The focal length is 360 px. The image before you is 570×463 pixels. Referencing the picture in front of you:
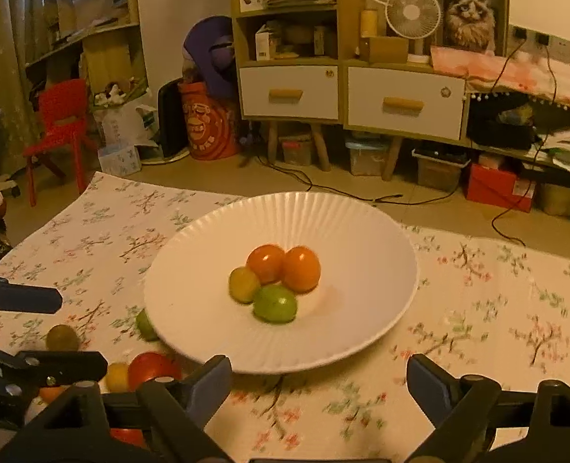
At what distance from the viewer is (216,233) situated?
33.5 cm

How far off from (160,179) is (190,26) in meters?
0.767

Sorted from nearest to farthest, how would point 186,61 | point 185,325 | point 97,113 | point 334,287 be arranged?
point 185,325
point 334,287
point 186,61
point 97,113

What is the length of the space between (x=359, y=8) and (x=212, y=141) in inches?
30.77

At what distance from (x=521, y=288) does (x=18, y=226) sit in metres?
1.732

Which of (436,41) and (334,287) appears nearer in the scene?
(334,287)

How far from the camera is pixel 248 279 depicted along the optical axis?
0.280 metres

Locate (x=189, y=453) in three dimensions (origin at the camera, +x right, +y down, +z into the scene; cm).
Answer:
(-1.8, 3.9, 5.4)

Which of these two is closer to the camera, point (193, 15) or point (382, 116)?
point (382, 116)

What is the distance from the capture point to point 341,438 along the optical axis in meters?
0.184

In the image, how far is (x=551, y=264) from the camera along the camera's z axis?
0.286 m

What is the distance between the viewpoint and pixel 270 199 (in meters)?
0.356

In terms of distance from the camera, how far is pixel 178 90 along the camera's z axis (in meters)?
1.407

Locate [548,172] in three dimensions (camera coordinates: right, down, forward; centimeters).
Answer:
(80.5, -21.4, 89.9)

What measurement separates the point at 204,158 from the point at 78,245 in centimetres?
115.4

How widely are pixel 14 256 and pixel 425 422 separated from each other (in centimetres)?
53.0

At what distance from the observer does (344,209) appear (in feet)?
1.094

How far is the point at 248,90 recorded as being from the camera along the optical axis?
1.221 meters

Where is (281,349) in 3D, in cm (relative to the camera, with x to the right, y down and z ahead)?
(-0.3, 7.4, 22.0)

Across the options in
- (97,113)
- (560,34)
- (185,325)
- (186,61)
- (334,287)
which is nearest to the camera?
(185,325)

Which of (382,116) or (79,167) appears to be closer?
(382,116)

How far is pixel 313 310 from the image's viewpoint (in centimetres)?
27.0

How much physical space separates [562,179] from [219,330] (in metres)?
1.146
